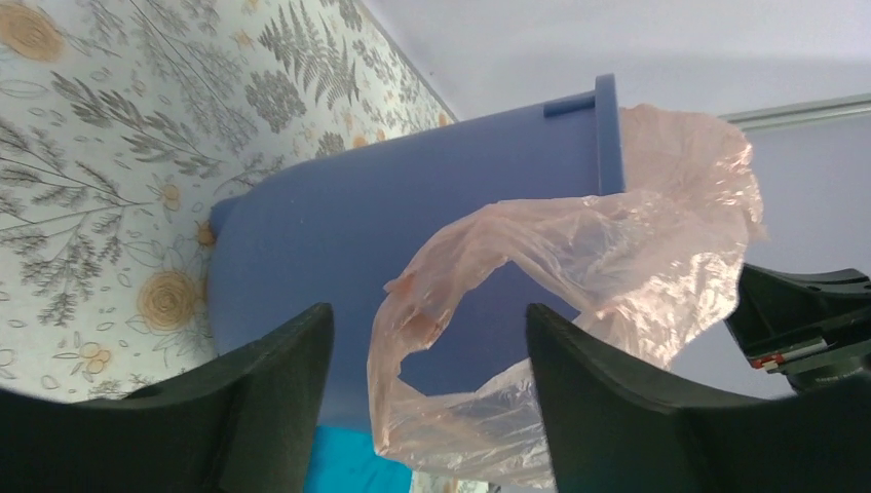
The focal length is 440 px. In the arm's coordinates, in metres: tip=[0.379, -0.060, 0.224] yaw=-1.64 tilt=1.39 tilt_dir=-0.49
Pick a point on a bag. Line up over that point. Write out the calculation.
Bag: pixel (636, 252)
Where the gripper would land: (65, 322)
Error right in the image ≈ 0.023 m
Error up in the image ≈ 0.019 m
Image right, in the arm's axes = (cos(yaw), sin(yaw)) = (cos(-1.64), sin(-1.64)) = (-0.069, -0.998)
Image up, in the arm's axes = (-sin(yaw), cos(yaw)) = (0.998, -0.069)
Move = error right × image right + error up × image up = 0.023 × (-0.069, -0.998) + 0.019 × (0.998, -0.069) = (0.017, -0.024) m
New position = tip + move = (0.379, -0.060) + (0.017, -0.024) = (0.396, -0.084) m
Length of the move = √(0.017² + (-0.024)²) = 0.029 m
Lined up before moving (within 0.02 m)? 0.029 ≥ 0.02, so no
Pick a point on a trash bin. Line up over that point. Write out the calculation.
Trash bin: pixel (322, 233)
Where the gripper would land: (65, 322)
Error right in the image ≈ 0.057 m
Error up in the image ≈ 0.051 m
Image right, in the arm's axes = (cos(yaw), sin(yaw)) = (cos(-1.64), sin(-1.64)) = (-0.069, -0.998)
Image up, in the arm's axes = (-sin(yaw), cos(yaw)) = (0.998, -0.069)
Move = error right × image right + error up × image up = 0.057 × (-0.069, -0.998) + 0.051 × (0.998, -0.069) = (0.047, -0.060) m
New position = tip + move = (0.379, -0.060) + (0.047, -0.060) = (0.426, -0.120) m
Length of the move = √(0.047² + (-0.060)²) = 0.076 m
Lined up before moving (within 0.02 m)? 0.076 ≥ 0.02, so no
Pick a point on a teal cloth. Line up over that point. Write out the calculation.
Teal cloth: pixel (346, 466)
Where the gripper would land: (65, 322)
Error right in the image ≈ 0.241 m
Error up in the image ≈ -0.115 m
Image right, in the arm's axes = (cos(yaw), sin(yaw)) = (cos(-1.64), sin(-1.64)) = (-0.069, -0.998)
Image up, in the arm's axes = (-sin(yaw), cos(yaw)) = (0.998, -0.069)
Move = error right × image right + error up × image up = 0.241 × (-0.069, -0.998) + (-0.115) × (0.998, -0.069) = (-0.131, -0.233) m
New position = tip + move = (0.379, -0.060) + (-0.131, -0.233) = (0.248, -0.293) m
Length of the move = √((-0.131)² + (-0.233)²) = 0.267 m
Lined up before moving (within 0.02 m)? 0.267 ≥ 0.02, so no
